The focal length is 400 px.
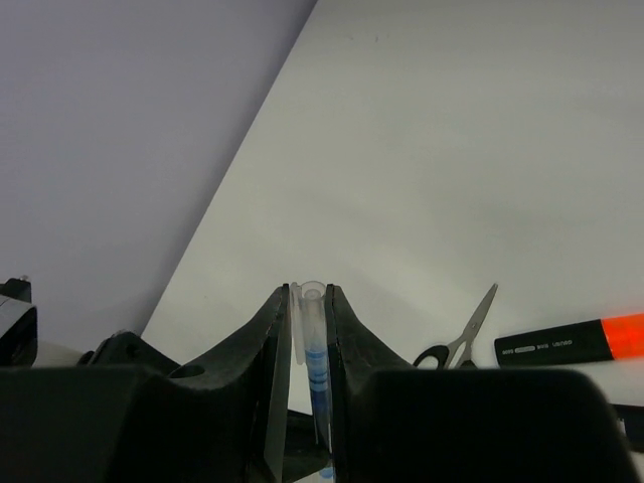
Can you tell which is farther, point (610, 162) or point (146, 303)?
point (146, 303)

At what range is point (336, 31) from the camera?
0.586m

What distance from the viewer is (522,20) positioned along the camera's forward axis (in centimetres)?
39.4

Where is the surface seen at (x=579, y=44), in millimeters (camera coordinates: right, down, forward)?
(227, -178, 350)

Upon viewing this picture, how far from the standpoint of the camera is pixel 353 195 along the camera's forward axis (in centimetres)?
45.7

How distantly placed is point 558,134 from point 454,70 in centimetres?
14.3

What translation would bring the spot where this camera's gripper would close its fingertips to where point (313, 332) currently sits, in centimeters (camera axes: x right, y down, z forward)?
(0.1, 1.4, 0.2)

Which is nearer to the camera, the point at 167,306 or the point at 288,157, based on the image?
the point at 288,157

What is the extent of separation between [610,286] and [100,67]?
0.601m

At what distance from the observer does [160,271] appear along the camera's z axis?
0.650 metres

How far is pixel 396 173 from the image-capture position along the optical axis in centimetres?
42.9

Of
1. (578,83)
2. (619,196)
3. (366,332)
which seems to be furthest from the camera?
(578,83)

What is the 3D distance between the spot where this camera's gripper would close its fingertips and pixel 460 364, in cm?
22.1

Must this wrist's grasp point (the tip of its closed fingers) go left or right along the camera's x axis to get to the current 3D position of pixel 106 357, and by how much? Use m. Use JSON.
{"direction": "left", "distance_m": 0.104}

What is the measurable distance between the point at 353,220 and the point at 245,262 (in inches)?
6.90

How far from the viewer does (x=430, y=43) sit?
0.461m

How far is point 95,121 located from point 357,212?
0.374 m

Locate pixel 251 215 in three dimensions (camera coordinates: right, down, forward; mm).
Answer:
(-103, -41, 564)

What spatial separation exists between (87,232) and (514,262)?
54.9 cm

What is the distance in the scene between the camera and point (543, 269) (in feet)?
1.013

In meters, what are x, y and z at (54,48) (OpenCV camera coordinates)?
(-0.324, -0.236, 0.474)

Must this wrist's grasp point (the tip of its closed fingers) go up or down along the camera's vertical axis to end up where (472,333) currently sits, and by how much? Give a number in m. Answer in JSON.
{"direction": "down", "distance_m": 0.054}

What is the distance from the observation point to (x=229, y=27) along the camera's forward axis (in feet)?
1.949

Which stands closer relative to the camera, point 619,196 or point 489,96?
point 619,196

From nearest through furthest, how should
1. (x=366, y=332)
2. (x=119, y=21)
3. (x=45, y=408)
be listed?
(x=45, y=408) → (x=366, y=332) → (x=119, y=21)

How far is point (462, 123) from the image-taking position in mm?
398

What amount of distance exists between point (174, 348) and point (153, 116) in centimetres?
33.7
